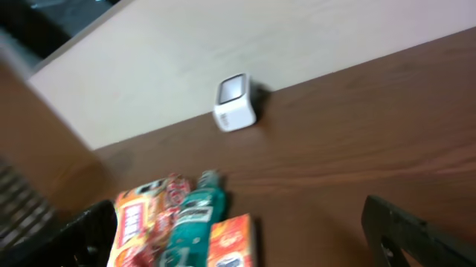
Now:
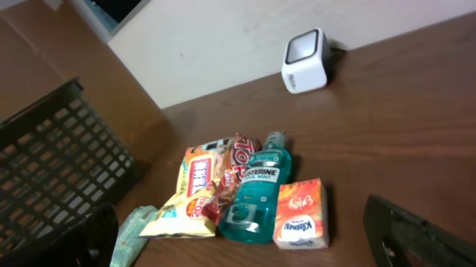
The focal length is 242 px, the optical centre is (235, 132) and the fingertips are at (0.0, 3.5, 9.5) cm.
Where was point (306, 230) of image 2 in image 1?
[237, 266]
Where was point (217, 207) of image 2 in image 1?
[150, 255]
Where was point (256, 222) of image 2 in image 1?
[190, 265]
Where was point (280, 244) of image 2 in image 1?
out of view
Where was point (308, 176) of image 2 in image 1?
[239, 212]
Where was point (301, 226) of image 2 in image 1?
[232, 263]
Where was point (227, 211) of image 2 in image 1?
[159, 258]
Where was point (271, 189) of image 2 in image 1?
[204, 229]
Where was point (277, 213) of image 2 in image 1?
[209, 254]
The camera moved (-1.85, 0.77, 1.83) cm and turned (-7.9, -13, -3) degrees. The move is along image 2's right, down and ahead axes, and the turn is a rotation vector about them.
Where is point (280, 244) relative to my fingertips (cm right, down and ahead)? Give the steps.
Same point in image 1: out of view, so can't triangulate
Depth ≈ 24.9 cm
Right of the camera = (x − centre x) × depth ÷ focal length = (280 − 235) × 24.9 ÷ 242 = 4.6 cm
Down from the camera = (y − centre y) × depth ÷ focal length = (244 − 132) × 24.9 ÷ 242 = 11.5 cm
From the fingertips = (right, down, depth) − fingertips = (4.6, 11.5, 24.9) − (0.0, 3.5, 9.5) = (4.6, 8.0, 15.4) cm
Would closing now pinch that exact spot? no
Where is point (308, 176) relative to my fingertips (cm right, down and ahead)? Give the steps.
Same point in image 1: (239, 212)
Lens distortion: small
Corrected for the turn = (239, 212) rotated by (7.9, 13, 3) degrees = (291, 179)
Disparity in x = 291 − 308 = -17 px
Pixels from centre = 291 − 235 = 56 px
Depth = (focal length × move right − pixels from centre × move ahead) ÷ disparity = (242 × (-1.85) − 56 × 1.83) ÷ (-17) = (-447.7 − 102.48) ÷ (-17) = -550.18 ÷ (-17) = 32.4 cm
Right of the camera = (x − centre x) × depth ÷ focal length = (308 − 235) × 32.4 ÷ 242 = 9.8 cm
Down from the camera = (y − centre y) × depth ÷ focal length = (176 − 132) × 32.4 ÷ 242 = 5.9 cm
From the fingertips = (right, down, depth) − fingertips = (9.8, 5.9, 32.4) − (0.0, 3.5, 9.5) = (9.8, 2.4, 22.9) cm
Would closing now pinch that exact spot? no
